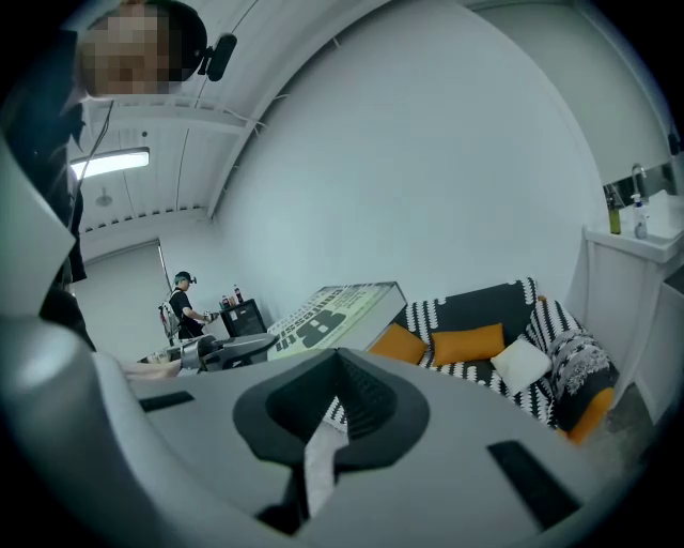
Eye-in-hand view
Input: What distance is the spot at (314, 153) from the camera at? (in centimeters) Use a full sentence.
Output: From where the picture was taken, the spot at (314, 153) is about 106 cm away.
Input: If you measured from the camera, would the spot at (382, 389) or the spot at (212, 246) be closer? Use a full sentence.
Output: Looking at the spot at (382, 389) and the spot at (212, 246), what sits nearer the lens is the spot at (382, 389).
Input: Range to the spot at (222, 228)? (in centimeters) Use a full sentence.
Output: In camera coordinates, the spot at (222, 228) has a depth of 241 cm.
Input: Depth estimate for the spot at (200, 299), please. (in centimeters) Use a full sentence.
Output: Relative to the camera, the spot at (200, 299) sits at a depth of 211 cm.
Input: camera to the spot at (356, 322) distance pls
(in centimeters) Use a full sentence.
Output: The spot at (356, 322) sits 17 cm from the camera.
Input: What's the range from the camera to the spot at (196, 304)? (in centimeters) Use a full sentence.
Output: The spot at (196, 304) appears at a camera distance of 205 cm.
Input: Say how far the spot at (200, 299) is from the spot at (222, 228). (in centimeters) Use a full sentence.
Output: The segment joining the spot at (200, 299) and the spot at (222, 228) has a length of 125 cm.
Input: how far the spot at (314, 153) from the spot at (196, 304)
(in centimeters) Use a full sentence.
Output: The 3D distance between the spot at (314, 153) and the spot at (196, 304) comes to 272 cm.
